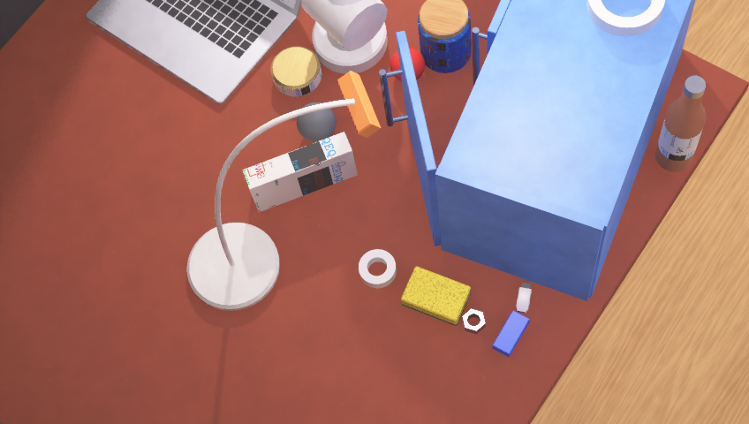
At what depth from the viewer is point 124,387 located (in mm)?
1938

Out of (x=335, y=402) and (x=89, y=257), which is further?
(x=89, y=257)

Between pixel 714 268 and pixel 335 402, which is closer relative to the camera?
pixel 335 402

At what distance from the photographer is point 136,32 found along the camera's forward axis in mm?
2196

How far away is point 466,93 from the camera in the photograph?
210.3 centimetres

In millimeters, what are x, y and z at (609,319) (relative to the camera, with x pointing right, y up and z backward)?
(534, -243, -2802)

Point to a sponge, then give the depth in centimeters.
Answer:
[435,296], 192.9 centimeters

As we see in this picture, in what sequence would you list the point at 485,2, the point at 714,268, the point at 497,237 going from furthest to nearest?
the point at 714,268
the point at 485,2
the point at 497,237

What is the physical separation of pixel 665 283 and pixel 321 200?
1.10 m

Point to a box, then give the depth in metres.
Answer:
[300,171], 1.973 metres

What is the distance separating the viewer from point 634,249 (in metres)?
1.96

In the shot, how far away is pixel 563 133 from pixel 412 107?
21.9cm

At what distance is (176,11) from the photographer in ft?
7.24

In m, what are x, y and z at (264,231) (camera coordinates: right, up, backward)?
(-0.181, -0.033, -2.028)

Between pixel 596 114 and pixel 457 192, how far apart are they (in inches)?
8.87

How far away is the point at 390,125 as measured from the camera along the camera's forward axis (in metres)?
2.02

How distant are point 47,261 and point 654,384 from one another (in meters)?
1.38

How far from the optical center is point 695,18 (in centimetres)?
310.7

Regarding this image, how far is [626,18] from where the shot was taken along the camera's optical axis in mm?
1785
